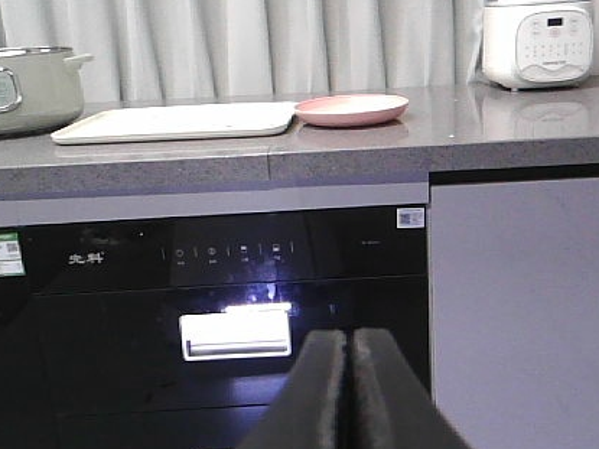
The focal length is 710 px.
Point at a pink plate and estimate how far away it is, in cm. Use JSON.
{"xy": [381, 110], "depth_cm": 117.7}
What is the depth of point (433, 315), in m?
1.080
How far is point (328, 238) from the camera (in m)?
1.048
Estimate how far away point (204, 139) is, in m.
1.131
